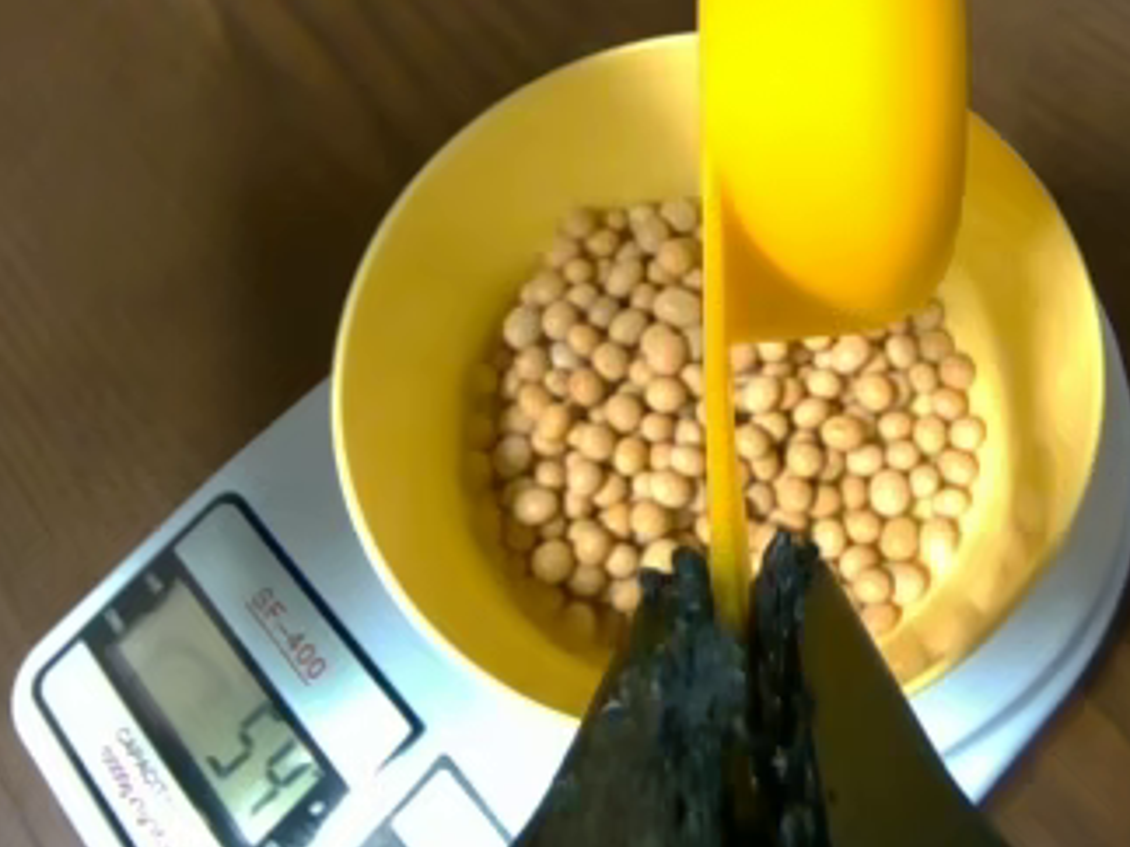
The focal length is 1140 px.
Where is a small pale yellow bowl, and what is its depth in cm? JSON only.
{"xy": [585, 141], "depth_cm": 21.0}
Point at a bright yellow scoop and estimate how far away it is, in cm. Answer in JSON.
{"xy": [834, 57], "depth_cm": 11.5}
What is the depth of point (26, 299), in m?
0.291
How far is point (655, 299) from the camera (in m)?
0.215
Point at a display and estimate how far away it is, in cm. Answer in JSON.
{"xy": [250, 754], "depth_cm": 21.5}
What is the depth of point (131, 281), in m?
0.291
